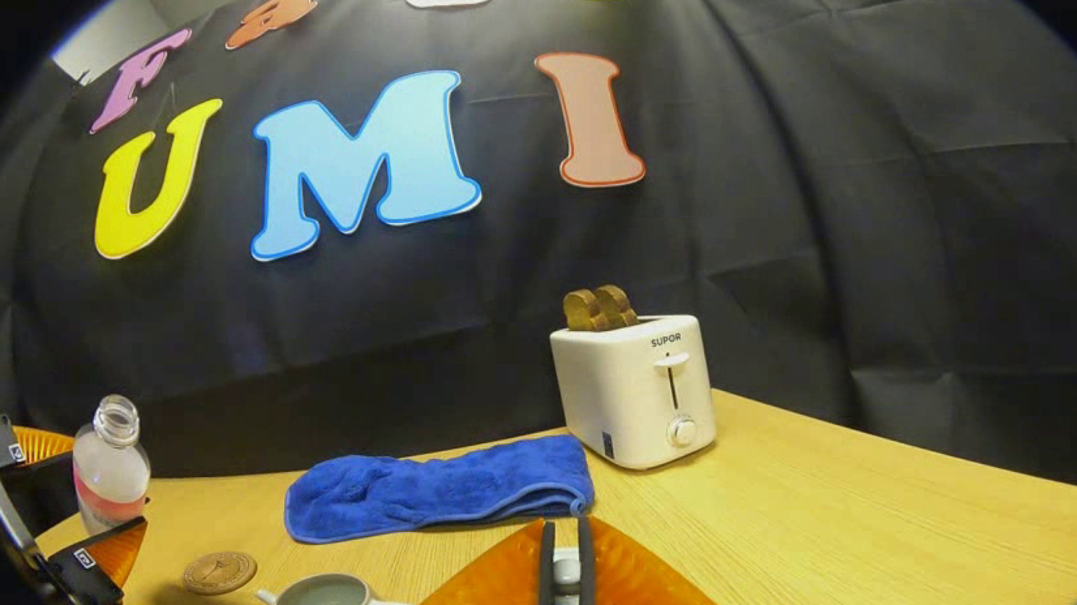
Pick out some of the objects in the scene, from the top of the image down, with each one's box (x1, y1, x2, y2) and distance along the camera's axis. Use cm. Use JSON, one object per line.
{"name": "blue letter M", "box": [252, 70, 481, 261], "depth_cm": 56.9}
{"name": "white toaster", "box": [550, 316, 716, 469], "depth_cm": 40.3}
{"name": "blue towel", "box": [284, 434, 593, 544], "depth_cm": 38.9}

